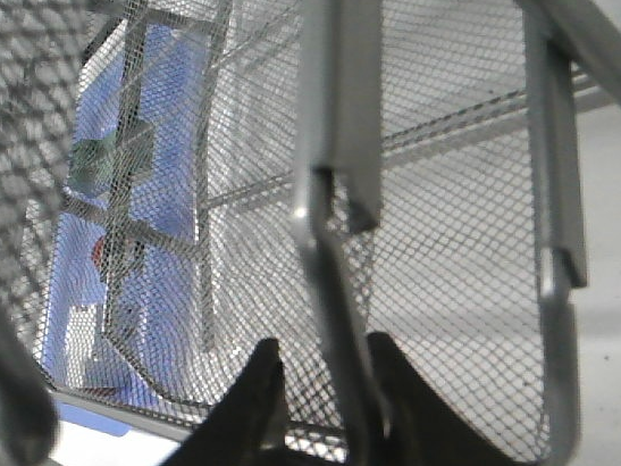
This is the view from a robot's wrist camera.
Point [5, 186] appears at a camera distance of 129 millimetres.
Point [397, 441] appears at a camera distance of 79 millimetres.
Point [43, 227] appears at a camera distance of 156 millimetres.
